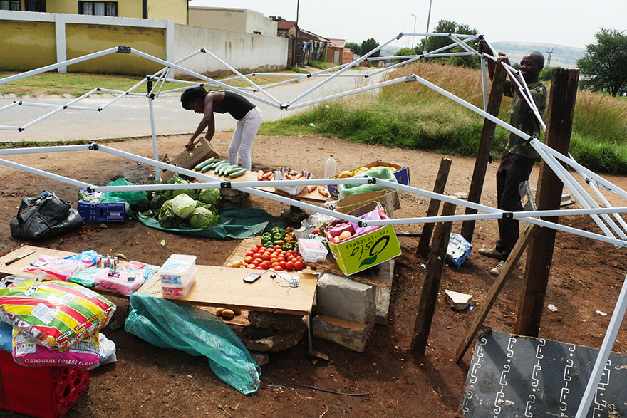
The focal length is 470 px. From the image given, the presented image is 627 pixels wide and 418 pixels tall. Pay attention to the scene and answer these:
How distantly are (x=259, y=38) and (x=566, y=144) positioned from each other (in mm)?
31985

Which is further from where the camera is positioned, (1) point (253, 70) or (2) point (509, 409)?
(1) point (253, 70)

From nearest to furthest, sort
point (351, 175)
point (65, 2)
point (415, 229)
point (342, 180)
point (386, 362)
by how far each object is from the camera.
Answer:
1. point (342, 180)
2. point (386, 362)
3. point (351, 175)
4. point (415, 229)
5. point (65, 2)

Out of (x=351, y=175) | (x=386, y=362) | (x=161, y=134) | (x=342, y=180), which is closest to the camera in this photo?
(x=342, y=180)

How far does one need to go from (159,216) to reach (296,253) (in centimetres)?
257

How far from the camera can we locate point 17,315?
3035 mm

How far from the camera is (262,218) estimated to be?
700cm

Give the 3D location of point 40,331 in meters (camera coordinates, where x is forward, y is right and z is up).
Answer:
(2.95, -1.73, -0.77)

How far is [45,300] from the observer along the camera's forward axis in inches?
125

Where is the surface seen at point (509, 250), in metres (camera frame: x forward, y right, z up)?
(6.13, 2.56, -0.54)

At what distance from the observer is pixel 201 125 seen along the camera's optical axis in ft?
24.1

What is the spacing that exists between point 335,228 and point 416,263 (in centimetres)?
172

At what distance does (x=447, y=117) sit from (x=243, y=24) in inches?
1227

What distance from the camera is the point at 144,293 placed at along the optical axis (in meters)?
4.15

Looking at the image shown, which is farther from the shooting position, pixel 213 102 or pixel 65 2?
pixel 65 2

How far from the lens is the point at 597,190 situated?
3305 millimetres

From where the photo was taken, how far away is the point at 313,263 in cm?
461

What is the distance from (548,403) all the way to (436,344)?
127 centimetres

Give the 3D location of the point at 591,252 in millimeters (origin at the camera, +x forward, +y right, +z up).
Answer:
(6816, 4044, -633)

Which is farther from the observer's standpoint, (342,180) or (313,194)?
(313,194)

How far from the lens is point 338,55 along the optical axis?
62.6 meters

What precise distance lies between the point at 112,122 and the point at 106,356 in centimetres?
1037

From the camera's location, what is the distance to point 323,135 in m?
13.6
